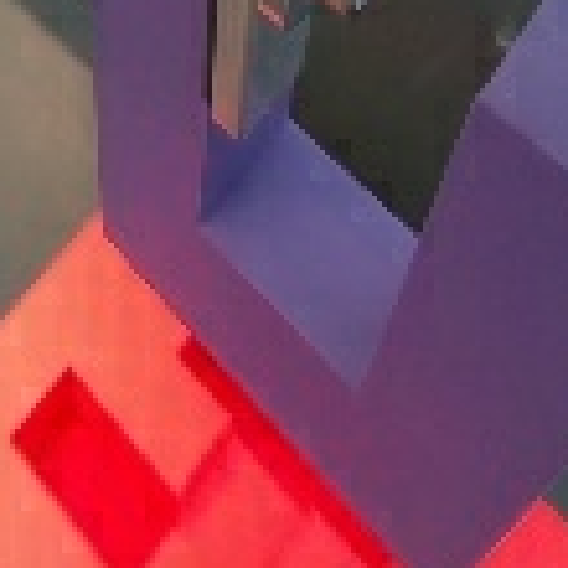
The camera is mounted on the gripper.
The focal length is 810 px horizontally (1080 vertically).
Prompt: In this picture, how far from the camera is the spot at pixel <384, 343>, in inches? Number only.
Response: 5.9

Prompt: Looking at this photo, is the spot at pixel <7, 157> or the spot at pixel <33, 343> farther from where the picture was taken?
Response: spot at pixel <7, 157>

Prompt: Please report how much more distance separates the camera from the spot at pixel <426, 95> than from the spot at pixel <23, 560>. Report lengths in inches. Number only.
Response: 3.6

